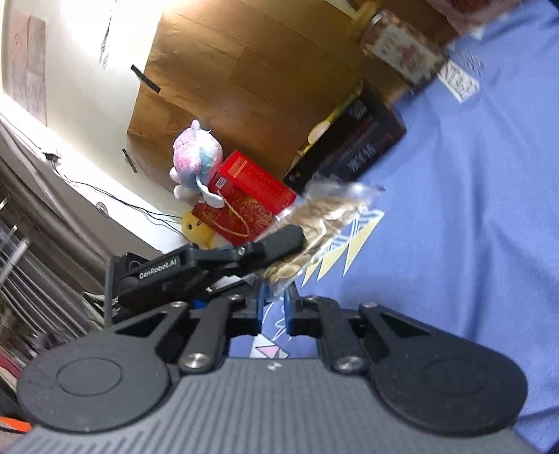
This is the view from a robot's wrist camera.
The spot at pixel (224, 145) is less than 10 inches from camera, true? No.
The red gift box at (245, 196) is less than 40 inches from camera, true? Yes.
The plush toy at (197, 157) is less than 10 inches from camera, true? No.
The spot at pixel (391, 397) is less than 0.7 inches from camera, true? No.
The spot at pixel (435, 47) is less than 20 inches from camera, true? Yes.
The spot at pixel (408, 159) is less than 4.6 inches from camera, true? No.
